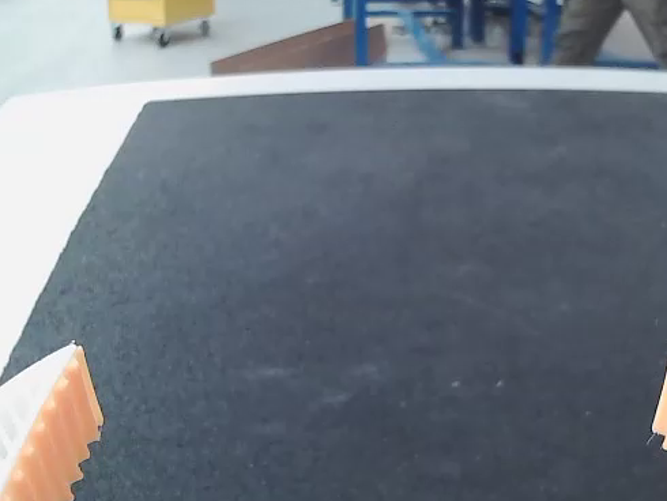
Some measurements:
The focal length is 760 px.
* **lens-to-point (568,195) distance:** 666mm
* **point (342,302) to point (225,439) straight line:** 153mm
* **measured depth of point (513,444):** 383mm
